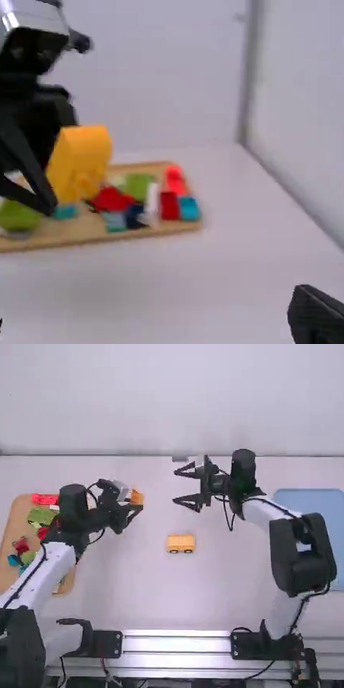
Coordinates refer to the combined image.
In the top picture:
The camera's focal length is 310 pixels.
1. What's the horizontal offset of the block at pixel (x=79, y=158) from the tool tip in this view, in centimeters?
3.9cm left, approximately.
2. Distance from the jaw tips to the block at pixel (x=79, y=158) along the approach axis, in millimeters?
Looks like 105mm.
